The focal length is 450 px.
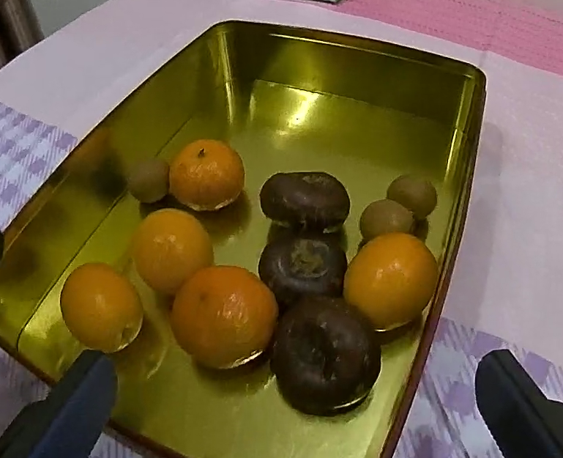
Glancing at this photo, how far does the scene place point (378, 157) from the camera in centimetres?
24.8

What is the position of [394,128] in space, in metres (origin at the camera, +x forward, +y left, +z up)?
(0.261, -0.068, 0.060)

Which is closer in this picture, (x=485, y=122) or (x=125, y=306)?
(x=125, y=306)

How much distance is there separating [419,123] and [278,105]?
3.53 inches

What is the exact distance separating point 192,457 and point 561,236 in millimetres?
208

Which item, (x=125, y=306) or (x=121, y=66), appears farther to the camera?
(x=121, y=66)

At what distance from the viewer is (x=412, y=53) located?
0.778 feet

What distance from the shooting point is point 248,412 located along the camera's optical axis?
16.8 centimetres

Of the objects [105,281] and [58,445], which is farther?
[105,281]

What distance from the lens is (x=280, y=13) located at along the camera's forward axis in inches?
14.94

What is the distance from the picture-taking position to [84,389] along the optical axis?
0.277 feet

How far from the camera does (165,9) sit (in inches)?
15.99

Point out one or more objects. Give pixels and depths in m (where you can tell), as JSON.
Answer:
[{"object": "dark fruit", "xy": [303, 267], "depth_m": 0.182}, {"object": "gold metal tray", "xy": [459, 196]}]

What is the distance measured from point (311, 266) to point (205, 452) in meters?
0.086

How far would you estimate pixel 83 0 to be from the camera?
795 mm

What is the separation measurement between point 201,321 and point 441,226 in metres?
0.125

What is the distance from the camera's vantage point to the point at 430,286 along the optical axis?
16.7cm

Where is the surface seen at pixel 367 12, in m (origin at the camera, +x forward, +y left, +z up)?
(0.377, -0.078, 0.199)
